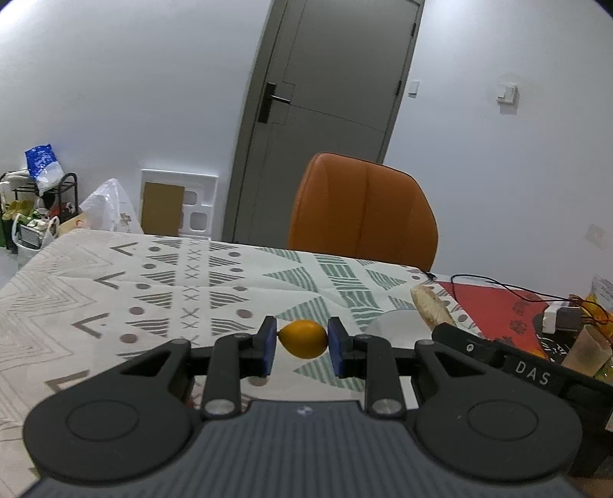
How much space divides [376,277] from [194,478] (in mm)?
468

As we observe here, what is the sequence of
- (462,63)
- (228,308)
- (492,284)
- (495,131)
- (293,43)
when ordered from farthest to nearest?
(293,43) → (462,63) → (495,131) → (492,284) → (228,308)

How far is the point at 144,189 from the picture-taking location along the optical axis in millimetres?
1397

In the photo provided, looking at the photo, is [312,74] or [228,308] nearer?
[228,308]

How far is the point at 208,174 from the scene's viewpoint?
1508mm

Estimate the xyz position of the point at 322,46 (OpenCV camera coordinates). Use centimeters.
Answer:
(9.9, -117.0, 128.1)

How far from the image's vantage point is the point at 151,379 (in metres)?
0.064

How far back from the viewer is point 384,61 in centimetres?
137.5

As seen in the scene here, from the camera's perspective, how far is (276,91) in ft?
4.487

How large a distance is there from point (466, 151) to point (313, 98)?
34.61 inches

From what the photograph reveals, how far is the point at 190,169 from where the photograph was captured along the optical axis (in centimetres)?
147.0

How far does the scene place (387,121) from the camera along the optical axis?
1571mm

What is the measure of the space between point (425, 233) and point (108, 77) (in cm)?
175.0

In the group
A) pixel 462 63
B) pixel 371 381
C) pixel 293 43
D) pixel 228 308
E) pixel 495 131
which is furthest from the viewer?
pixel 293 43

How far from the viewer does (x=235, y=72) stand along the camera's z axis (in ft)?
4.154

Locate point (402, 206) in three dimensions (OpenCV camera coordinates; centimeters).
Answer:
(28.8, -14.6, 79.7)

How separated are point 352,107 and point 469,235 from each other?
3.274ft

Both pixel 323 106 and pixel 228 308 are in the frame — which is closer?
pixel 228 308

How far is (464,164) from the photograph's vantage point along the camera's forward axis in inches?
40.95

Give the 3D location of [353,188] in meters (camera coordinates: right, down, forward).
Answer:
(0.133, -0.182, 0.745)

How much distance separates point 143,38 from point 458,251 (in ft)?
6.304

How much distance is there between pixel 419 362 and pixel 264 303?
0.894ft

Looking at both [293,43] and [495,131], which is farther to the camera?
[293,43]
